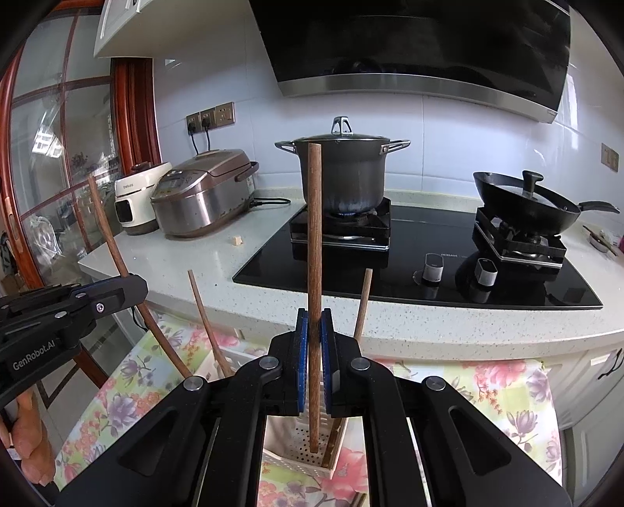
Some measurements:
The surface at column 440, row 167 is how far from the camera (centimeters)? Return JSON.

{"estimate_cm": 68.0}

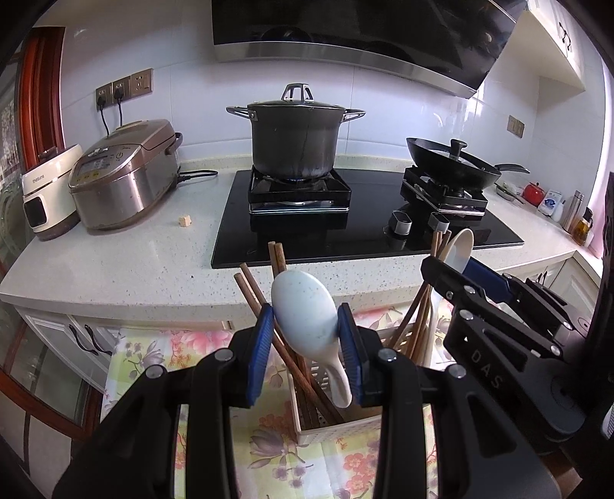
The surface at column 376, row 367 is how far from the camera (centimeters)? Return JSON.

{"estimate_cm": 7.5}

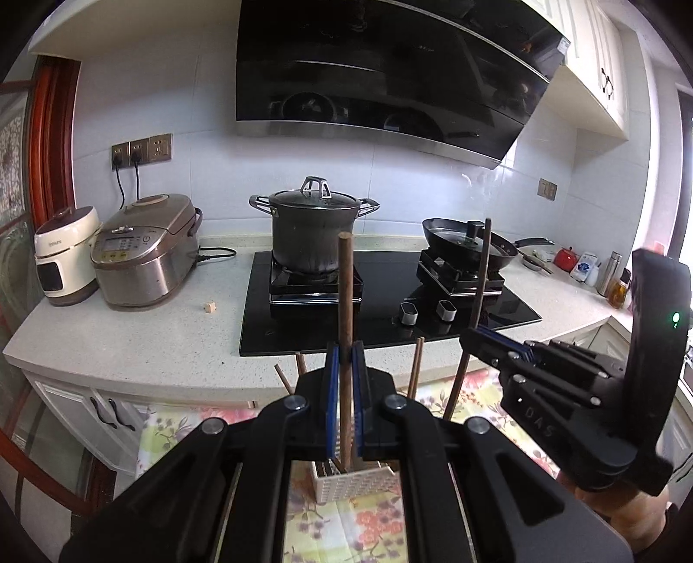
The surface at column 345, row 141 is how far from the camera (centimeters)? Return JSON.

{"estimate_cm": 78.1}

